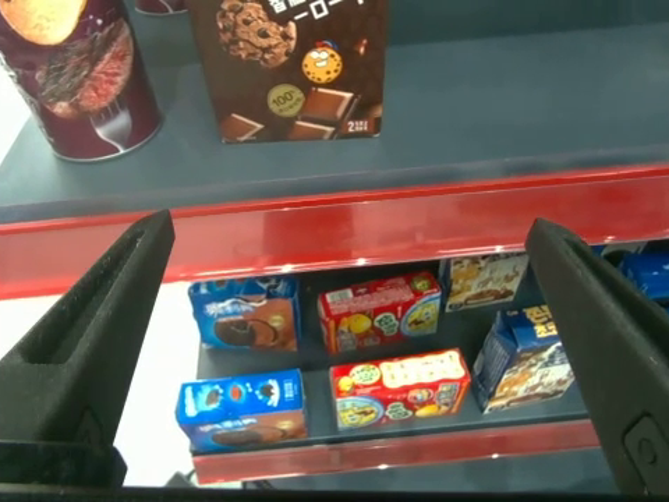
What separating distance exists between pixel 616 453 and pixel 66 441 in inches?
3.92

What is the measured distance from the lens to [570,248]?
0.11 metres

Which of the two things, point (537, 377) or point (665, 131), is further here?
point (537, 377)

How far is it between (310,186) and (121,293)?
145mm

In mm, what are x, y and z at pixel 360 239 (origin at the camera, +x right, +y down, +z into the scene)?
(13, -6, 234)

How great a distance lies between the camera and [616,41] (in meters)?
0.32

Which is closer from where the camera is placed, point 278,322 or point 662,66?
point 662,66

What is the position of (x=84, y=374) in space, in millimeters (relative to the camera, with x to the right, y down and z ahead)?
(-43, 21, 76)

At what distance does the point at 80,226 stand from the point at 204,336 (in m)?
0.36

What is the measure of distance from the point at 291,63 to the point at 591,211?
0.557ft

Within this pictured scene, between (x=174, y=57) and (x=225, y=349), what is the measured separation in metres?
0.37

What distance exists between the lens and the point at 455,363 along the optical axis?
1.583 feet

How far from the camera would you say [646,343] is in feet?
0.28

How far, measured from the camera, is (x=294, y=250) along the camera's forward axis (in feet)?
0.76

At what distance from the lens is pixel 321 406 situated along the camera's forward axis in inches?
20.47

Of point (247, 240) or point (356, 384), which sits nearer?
point (247, 240)

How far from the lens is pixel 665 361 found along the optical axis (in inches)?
3.31

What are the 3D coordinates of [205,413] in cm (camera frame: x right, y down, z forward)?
(-13.0, 16.3, 45.1)

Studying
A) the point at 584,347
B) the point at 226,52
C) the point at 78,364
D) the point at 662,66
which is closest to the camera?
the point at 78,364

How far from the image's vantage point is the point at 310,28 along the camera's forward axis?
0.20 m

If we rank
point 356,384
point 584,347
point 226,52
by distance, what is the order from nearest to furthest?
point 584,347
point 226,52
point 356,384

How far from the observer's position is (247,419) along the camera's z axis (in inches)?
17.84

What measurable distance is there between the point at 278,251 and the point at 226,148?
63 mm
